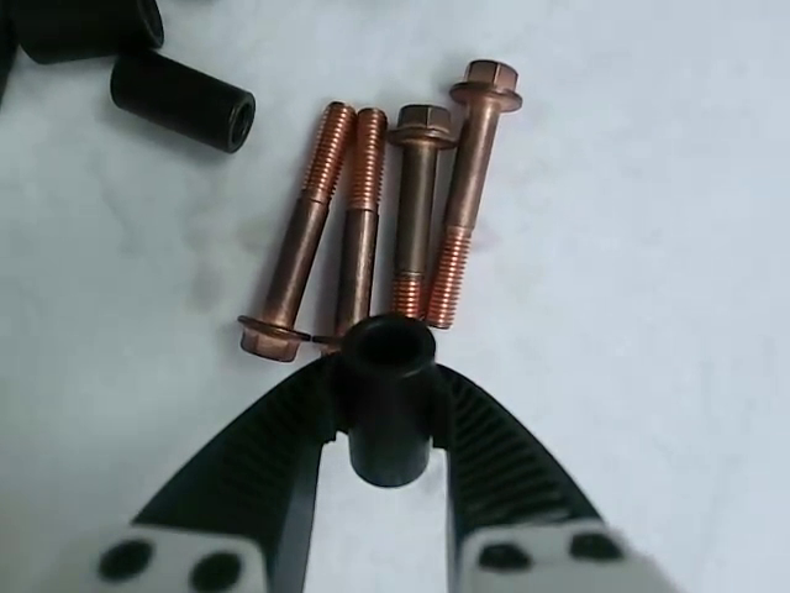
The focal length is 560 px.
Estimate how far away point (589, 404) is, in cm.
16.8
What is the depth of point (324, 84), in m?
0.165
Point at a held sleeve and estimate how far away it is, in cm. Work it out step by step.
Position in the image: (389, 400)
Endpoints: (343, 410), (440, 391)
Size in the image = sqrt((440 - 343)**2 + (410 - 391)**2) = 99 px
True size ~ 2.3 cm
Depth = focal length * true size / size in the image = 560 * 2.3 / 99 = 13.0 cm
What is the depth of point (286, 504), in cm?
8.7
